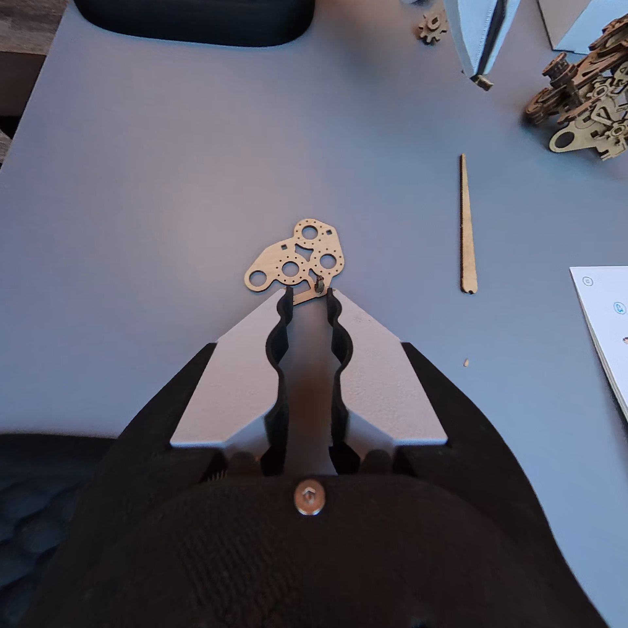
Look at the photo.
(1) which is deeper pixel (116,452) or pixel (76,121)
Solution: Pixel (76,121).
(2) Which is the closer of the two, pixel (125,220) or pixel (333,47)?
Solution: The closer one is pixel (125,220).
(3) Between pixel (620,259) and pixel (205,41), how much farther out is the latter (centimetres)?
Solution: About 2.8 centimetres.
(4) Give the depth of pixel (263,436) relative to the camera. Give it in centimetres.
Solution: Looks like 7.0 centimetres.
